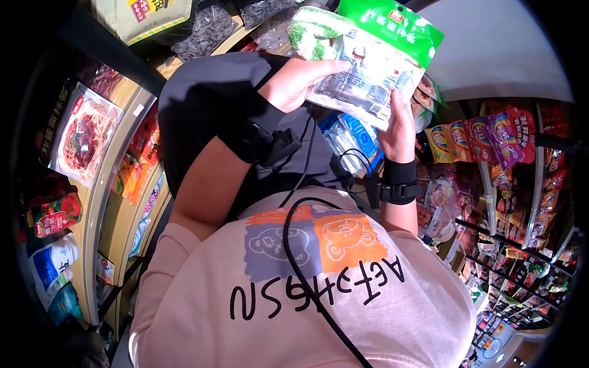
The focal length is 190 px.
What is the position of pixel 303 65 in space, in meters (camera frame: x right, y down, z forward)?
(0.004, -0.148, 0.193)

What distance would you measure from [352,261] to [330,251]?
0.085ft

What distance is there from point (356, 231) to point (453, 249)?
193.2 centimetres

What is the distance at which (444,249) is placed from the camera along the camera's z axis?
1258mm

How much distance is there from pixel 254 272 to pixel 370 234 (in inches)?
5.37

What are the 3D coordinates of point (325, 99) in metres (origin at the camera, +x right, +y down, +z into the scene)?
(0.036, -0.126, 0.247)

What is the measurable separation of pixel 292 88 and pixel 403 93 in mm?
166

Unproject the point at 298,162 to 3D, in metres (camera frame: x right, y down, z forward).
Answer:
(-0.004, -0.056, 0.402)

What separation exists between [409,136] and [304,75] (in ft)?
0.592

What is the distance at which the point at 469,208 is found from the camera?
1038mm

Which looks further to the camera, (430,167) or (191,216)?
(430,167)

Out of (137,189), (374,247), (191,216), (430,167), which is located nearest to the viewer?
(374,247)

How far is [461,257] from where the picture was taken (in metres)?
1.558

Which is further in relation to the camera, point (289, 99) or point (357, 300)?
point (289, 99)

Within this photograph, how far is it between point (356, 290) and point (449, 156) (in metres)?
0.755

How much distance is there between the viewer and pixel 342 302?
15.4 centimetres

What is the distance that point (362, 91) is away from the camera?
0.223 m

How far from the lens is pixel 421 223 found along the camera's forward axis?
2.600 feet

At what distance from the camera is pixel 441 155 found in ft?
2.067

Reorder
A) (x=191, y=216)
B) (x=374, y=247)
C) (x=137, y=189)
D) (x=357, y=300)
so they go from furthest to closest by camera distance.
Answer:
1. (x=137, y=189)
2. (x=191, y=216)
3. (x=374, y=247)
4. (x=357, y=300)

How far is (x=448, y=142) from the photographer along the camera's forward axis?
0.571 m

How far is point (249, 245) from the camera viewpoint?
7.78 inches

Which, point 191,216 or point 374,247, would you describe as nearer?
point 374,247
